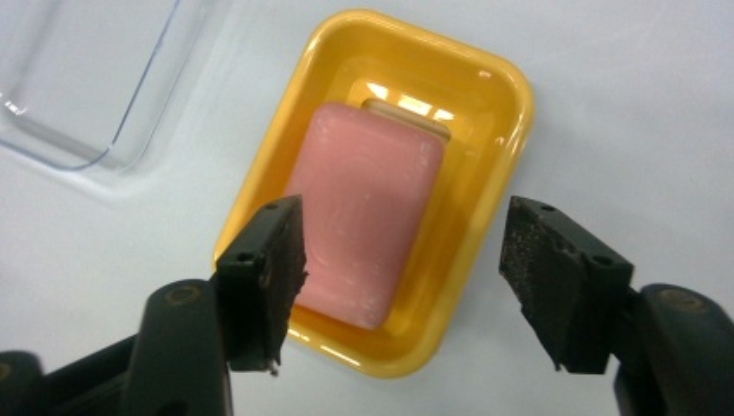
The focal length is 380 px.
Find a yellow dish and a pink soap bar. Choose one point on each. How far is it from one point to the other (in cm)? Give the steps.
Yellow dish: at (497, 148), depth ≈ 14.5 cm
Pink soap bar: at (367, 212), depth ≈ 13.6 cm
Gap in the image plane ≈ 5.6 cm
Depth gap = 14.5 − 13.6 = 0.9 cm
Distance = √(gap in the image plane² + depth gap²) = √(5.6² + 0.9²) = 5.7 cm
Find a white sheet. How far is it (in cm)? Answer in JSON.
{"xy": [639, 96], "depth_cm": 17.1}
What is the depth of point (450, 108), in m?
0.17
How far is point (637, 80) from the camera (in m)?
0.17
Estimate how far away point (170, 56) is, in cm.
19.2
